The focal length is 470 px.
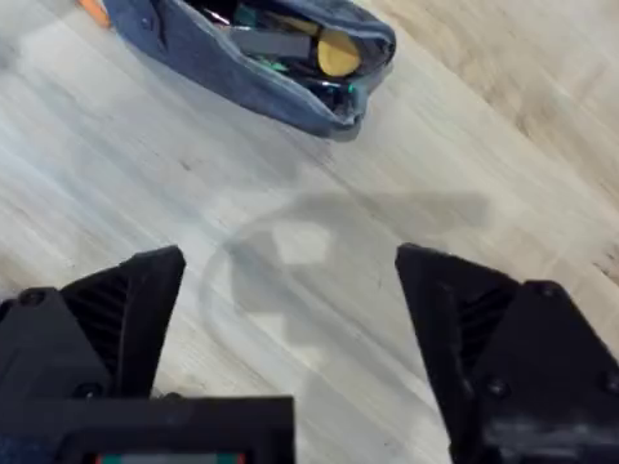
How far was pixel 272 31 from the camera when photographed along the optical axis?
0.367 m

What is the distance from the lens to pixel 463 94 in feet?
1.356

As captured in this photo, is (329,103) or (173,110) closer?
(329,103)

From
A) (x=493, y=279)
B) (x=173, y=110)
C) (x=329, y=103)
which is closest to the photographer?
(x=493, y=279)

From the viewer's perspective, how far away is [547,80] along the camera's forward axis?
41.3 cm

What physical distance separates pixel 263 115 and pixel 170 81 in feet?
0.284

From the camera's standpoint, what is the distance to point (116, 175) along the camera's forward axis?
41.4 centimetres

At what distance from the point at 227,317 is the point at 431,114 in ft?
0.842

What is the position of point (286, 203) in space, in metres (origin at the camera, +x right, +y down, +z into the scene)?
(-0.020, -0.026, 0.420)

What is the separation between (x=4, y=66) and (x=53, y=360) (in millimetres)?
393

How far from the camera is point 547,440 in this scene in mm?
103

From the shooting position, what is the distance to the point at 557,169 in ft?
1.384

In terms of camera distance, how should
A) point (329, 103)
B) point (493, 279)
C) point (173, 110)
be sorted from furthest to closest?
point (173, 110) → point (329, 103) → point (493, 279)

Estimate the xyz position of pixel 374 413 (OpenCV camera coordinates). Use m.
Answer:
(0.060, 0.168, 0.443)

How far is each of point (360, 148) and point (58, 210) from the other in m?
0.277

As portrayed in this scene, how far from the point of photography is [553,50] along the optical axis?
41.1 centimetres

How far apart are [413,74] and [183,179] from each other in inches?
8.70

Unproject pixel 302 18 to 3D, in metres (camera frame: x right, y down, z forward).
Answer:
(-0.006, -0.163, 0.358)

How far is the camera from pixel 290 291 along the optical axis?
429 mm

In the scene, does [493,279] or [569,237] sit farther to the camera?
[569,237]

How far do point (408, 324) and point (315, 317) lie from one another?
0.084 meters

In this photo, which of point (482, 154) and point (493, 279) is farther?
point (482, 154)

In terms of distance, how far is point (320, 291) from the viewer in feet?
1.409
